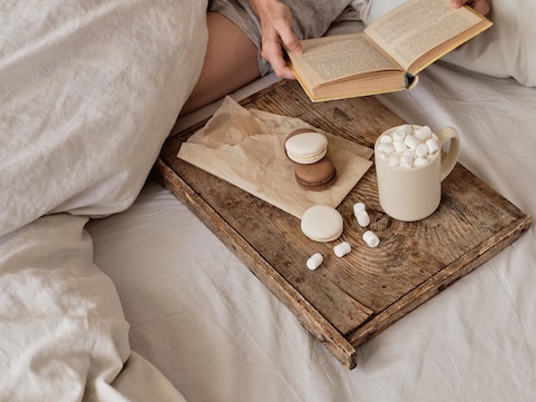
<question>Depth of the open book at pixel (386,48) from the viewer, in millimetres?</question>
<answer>approximately 1511 mm</answer>
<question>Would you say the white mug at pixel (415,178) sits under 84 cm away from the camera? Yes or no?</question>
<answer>no</answer>
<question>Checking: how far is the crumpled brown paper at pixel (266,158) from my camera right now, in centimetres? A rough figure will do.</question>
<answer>approximately 146 cm</answer>
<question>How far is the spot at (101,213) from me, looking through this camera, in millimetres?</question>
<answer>approximately 1407 mm</answer>
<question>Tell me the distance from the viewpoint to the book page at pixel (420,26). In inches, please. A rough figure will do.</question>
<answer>approximately 59 in</answer>
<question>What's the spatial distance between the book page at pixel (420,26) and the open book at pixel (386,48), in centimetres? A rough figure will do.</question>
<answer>approximately 5 cm</answer>
